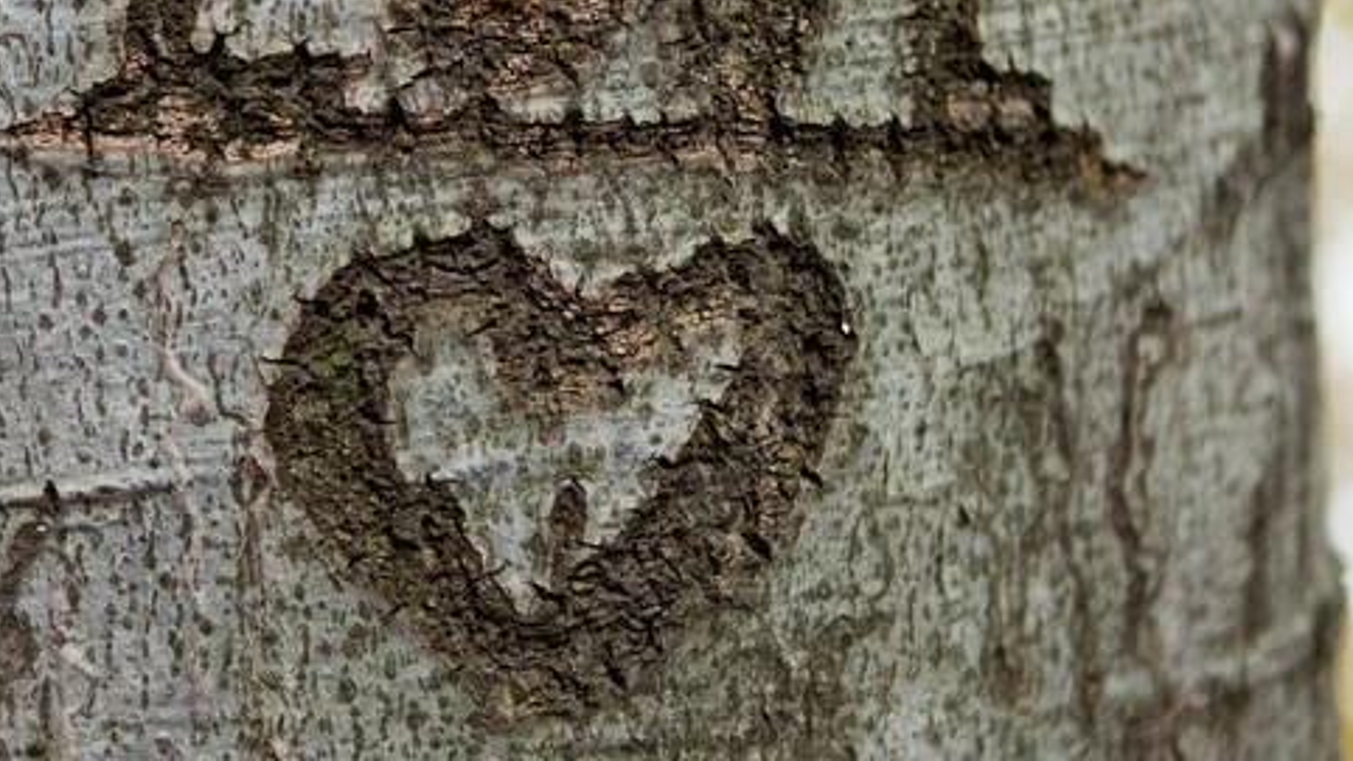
> What's the minimum gripper opening that fits around the carved heart, in inches? Number only.
4.1
